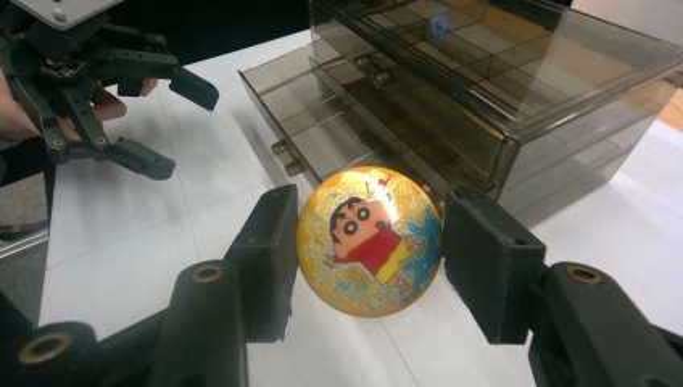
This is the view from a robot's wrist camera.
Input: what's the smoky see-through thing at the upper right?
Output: It's a transparent plastic drawer organizer.
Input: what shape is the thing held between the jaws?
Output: It looks round.
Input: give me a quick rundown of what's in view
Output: A black gripper is holding a round, glittery yellow piece with a cartoon character on it, above a white tabletop. Behind it is a smoky transparent organizer with a drawer pulled open. Another dark gripper is at the upper left, with a person's hand partly visible behind it.
Input: Which one's nearer, the point at <609, 49> or the point at <194, 239>?
Output: The point at <609, 49>.
Input: Distance from the point at <194, 239> to the round yellow ball at pixel <369, 241>?
Output: 21.6 cm.
Input: Distance to the point at <153, 282> exceeds distance to the point at <345, 195> by how much?
Output: 15.4 cm.
Input: Where along the depth axis is the round yellow ball at pixel <369, 241>, counting from the camera?
Output: 8.4 cm.
